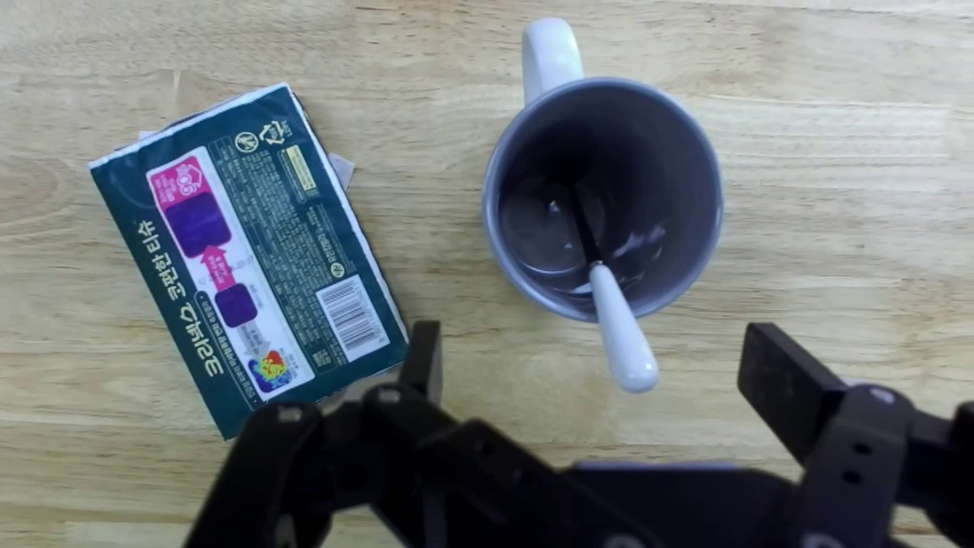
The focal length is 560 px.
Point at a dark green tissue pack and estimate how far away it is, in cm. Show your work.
Pixel: (221, 189)
Edge pixels: (188, 119), (319, 400)
Size in the image = √((319 − 188)² + (400 − 119)²) = 310 px
True size ≈ 15.9 cm
Distance from the camera = focal length × true size ÷ size in the image = 560 × 15.9 ÷ 310 = 28.7 cm
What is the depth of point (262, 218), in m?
0.283
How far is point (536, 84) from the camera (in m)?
0.222
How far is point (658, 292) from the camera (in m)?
0.201
